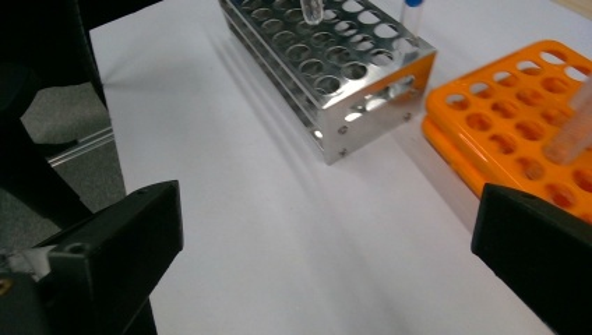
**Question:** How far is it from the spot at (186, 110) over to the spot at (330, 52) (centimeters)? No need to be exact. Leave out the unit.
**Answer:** 18

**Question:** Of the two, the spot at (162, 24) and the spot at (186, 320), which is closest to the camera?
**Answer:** spot at (186, 320)

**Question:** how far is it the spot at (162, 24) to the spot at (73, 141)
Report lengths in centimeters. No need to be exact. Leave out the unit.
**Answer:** 109

